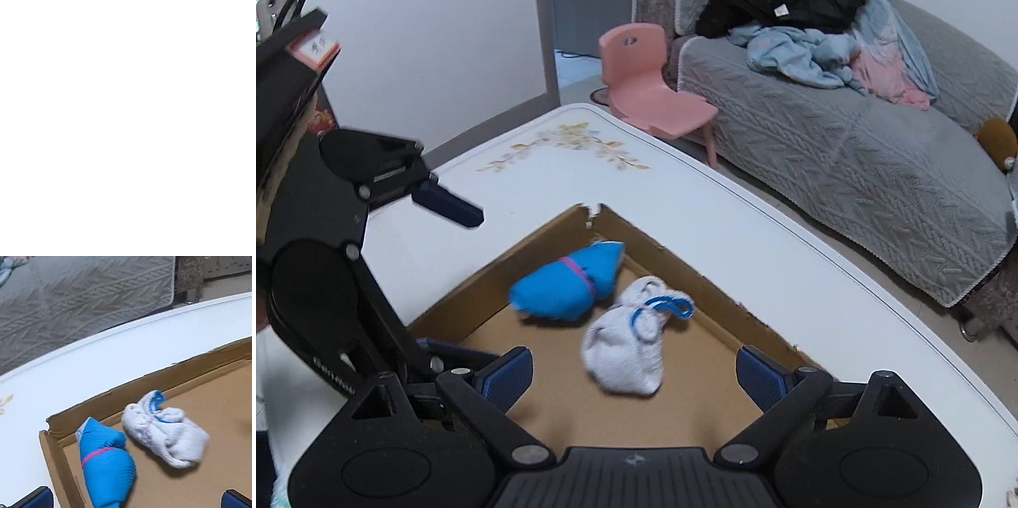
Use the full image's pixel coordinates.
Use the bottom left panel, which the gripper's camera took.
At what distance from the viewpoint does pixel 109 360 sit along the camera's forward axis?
36.8cm

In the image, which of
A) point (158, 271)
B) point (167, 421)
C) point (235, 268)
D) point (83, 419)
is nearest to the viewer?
point (167, 421)

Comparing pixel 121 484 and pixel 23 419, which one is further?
pixel 23 419

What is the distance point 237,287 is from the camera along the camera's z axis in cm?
128.2

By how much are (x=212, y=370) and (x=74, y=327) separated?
0.786 metres

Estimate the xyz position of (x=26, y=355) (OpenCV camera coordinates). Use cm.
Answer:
(-38.9, -11.4, 98.7)

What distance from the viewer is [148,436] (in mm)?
231

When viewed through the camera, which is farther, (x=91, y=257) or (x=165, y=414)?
(x=91, y=257)

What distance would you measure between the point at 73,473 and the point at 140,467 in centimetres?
7.0

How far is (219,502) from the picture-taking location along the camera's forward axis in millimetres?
215

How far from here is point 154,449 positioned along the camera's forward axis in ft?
0.758

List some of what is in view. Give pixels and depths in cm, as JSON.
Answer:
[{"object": "grey sofa", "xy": [76, 284], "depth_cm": 90.3}, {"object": "shallow cardboard box", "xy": [210, 365], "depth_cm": 30.5}]

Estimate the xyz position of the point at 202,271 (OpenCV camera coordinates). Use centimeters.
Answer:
(33.4, -52.1, 110.4)

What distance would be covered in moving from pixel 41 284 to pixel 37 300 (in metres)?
0.059

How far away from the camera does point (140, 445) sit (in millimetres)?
266

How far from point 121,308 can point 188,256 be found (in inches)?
14.71

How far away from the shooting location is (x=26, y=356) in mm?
986

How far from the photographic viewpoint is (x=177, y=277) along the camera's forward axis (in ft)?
3.501
